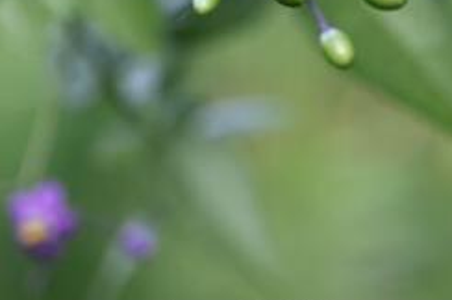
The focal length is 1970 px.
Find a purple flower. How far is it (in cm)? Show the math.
Pixel: (43, 219)
Endpoints: (39, 184), (45, 258)
Size in the image = √((45 - 39)² + (258 - 184)²) = 74 px
Real size ≈ 1.6 cm
Depth = focal length · real size / size in the image = 1970 · 1.6 / 74 = 42.6 cm
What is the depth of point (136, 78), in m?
0.44
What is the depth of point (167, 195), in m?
0.45
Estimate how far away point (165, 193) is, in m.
0.45
